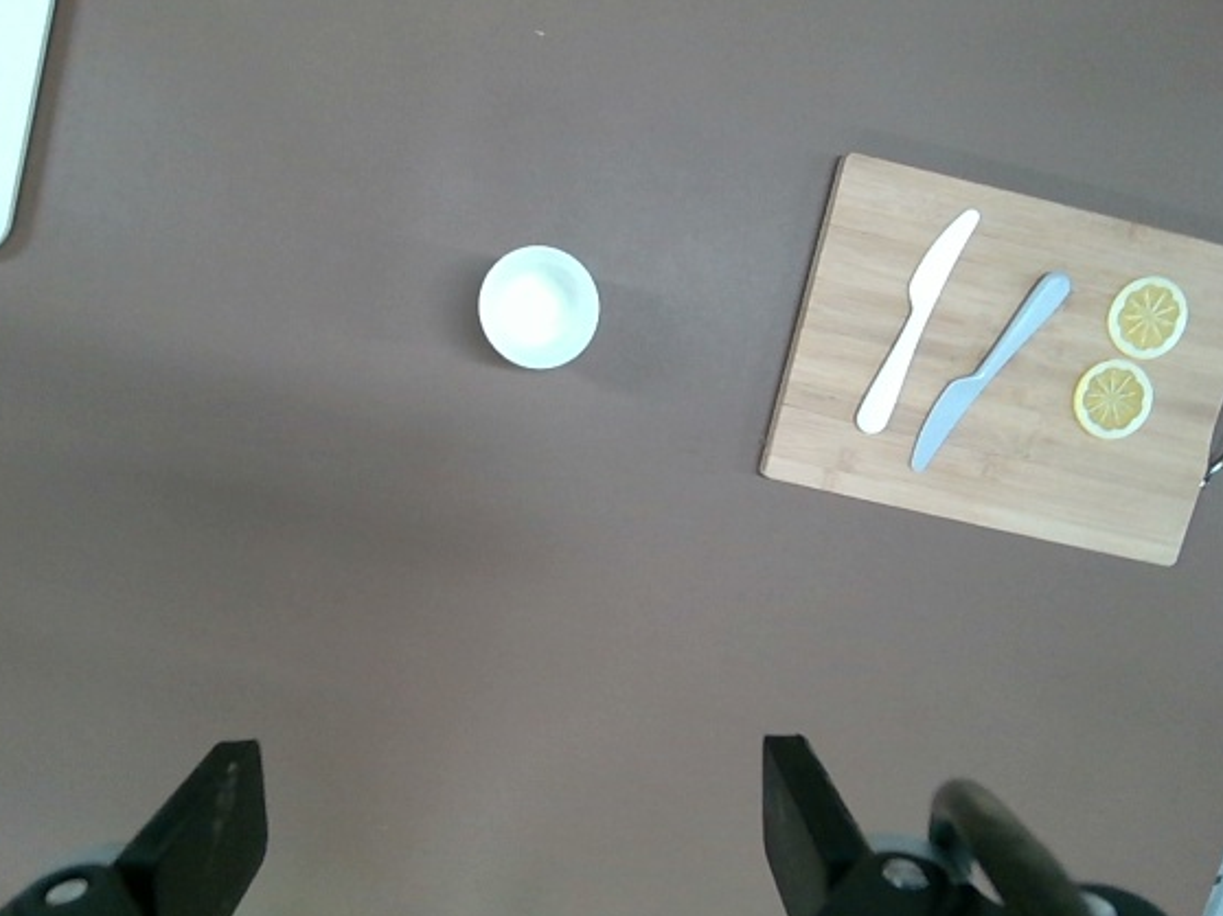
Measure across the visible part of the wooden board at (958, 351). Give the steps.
Actual span ≈ 32.7 cm
Edge pixels: (804, 313), (1216, 416)
Span in the image = √((1216 - 804)² + (416 - 313)²) = 425 px
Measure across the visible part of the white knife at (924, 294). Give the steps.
Actual span ≈ 16.9 cm
Edge pixels: (863, 431), (960, 215)
Span in the image = √((960 - 863)² + (431 - 215)²) = 237 px
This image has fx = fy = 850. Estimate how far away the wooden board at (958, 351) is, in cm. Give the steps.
Distance = focal length × actual span / span in the image = 850 × 32.7 / 425 = 65.4 cm
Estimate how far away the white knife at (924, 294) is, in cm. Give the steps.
Distance = focal length × actual span / span in the image = 850 × 16.9 / 237 = 60.6 cm
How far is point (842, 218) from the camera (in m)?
0.60
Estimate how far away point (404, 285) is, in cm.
61.1
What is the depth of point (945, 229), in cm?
60.6
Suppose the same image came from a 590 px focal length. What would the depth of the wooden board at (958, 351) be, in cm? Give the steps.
Distance = focal length × actual span / span in the image = 590 × 32.7 / 425 = 45.4 cm
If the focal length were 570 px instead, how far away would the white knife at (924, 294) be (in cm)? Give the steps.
Distance = focal length × actual span / span in the image = 570 × 16.9 / 237 = 40.6 cm
